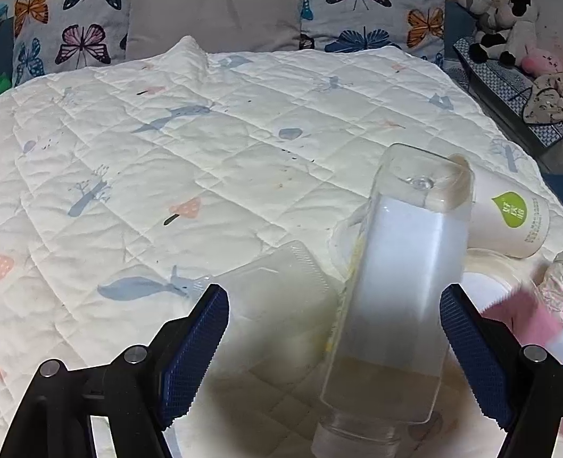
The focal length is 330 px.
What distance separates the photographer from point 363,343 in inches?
5.15

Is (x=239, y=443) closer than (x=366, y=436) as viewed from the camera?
No

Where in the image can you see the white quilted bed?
(119, 171)

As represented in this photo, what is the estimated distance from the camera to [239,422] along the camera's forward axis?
0.499ft

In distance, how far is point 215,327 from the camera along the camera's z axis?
104 mm

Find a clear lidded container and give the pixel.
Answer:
(279,283)

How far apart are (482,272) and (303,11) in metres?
1.002

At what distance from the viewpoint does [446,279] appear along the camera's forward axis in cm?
13.7

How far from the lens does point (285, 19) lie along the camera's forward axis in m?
0.888

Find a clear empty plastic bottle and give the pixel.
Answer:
(396, 299)

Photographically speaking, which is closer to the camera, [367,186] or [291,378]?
[291,378]

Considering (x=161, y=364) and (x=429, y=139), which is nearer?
(x=161, y=364)

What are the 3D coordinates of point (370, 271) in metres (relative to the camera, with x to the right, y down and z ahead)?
(0.039, 0.019, 0.141)

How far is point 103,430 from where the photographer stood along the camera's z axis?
0.140m

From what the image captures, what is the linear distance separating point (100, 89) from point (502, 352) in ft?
1.576

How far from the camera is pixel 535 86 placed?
77.6 centimetres

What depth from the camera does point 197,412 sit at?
0.154 metres

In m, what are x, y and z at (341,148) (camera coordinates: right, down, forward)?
(0.056, -0.076, 0.299)

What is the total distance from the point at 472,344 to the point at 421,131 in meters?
0.299

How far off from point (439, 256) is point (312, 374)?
0.308 ft
